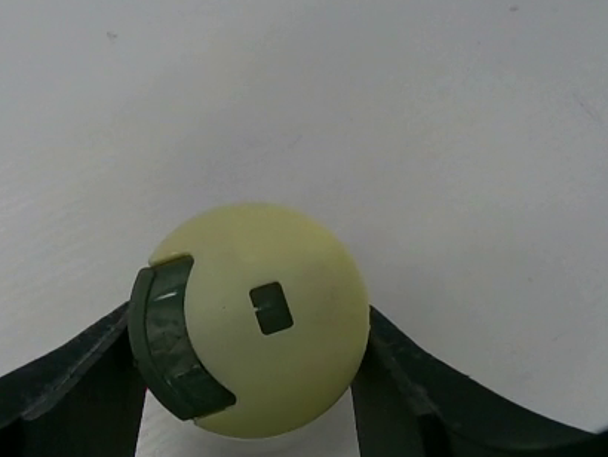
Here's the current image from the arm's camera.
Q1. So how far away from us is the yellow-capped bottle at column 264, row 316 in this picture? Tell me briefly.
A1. Approximately 0.112 m.

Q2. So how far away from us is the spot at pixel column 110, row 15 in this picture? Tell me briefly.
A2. Approximately 0.247 m.

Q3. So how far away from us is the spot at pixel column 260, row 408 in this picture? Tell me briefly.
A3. Approximately 0.111 m.

